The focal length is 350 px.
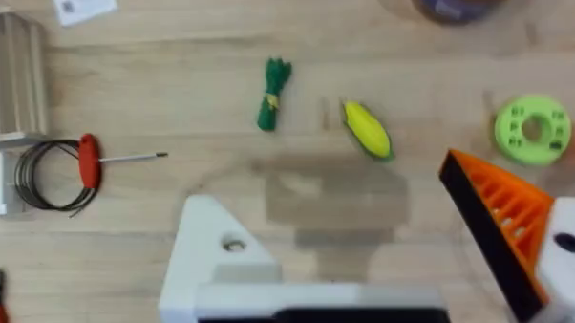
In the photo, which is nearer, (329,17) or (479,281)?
(479,281)

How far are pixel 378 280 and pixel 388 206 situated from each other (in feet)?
0.329

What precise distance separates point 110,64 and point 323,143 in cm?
36.0

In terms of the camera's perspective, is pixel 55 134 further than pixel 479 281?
Yes

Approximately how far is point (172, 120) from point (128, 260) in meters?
0.213

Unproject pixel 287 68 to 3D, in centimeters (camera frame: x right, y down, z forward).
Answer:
(-0.1, -13.6, 51.1)

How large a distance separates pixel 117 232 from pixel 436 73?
52.0 cm

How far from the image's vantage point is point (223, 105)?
0.525 metres

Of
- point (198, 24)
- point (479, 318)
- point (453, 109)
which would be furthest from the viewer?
point (198, 24)

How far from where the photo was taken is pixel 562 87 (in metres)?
0.503

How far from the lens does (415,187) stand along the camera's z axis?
491mm

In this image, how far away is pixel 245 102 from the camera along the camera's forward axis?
1.720 feet

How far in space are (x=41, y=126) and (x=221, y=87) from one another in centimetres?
27.5

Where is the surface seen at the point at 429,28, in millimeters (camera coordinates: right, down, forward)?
(211, -198, 525)

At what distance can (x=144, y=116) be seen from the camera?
0.530m

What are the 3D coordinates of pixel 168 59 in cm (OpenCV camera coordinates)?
(-18.6, -15.9, 54.2)

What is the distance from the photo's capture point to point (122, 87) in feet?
1.772

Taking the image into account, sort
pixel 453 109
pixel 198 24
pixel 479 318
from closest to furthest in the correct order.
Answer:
pixel 479 318 → pixel 453 109 → pixel 198 24

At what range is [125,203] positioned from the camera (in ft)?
1.662

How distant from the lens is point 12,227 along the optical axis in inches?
19.79

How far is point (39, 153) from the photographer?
19.97 inches

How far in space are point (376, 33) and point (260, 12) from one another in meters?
0.182

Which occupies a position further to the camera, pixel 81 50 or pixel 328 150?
pixel 81 50
